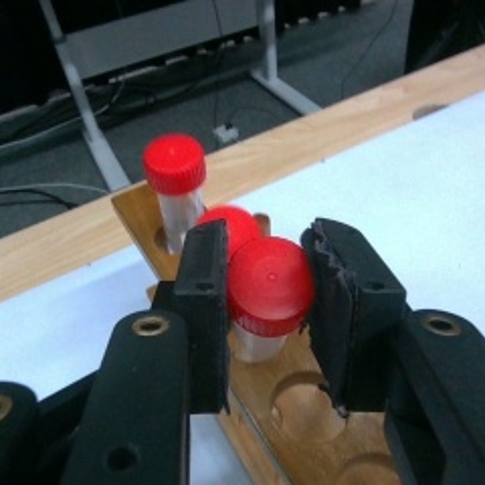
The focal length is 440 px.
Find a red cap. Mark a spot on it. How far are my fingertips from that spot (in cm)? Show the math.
Where the fingertips would meet: at (265, 272), depth ≈ 11.4 cm
Red cap: at (271, 287), depth ≈ 8.9 cm
Forward = object depth - fingertip depth = 8.9 - 11.4 = -2.5 cm
Right of the fingertips ≈ -0.1 cm
Down from the fingertips ≈ 0.2 cm
Distance = √(forward² + right² + down²) = √((-2.5)² + (-0.1)² + 0.2²) = 2.5 cm
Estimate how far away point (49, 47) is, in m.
1.84
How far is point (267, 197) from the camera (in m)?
0.34
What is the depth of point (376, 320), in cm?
7.4
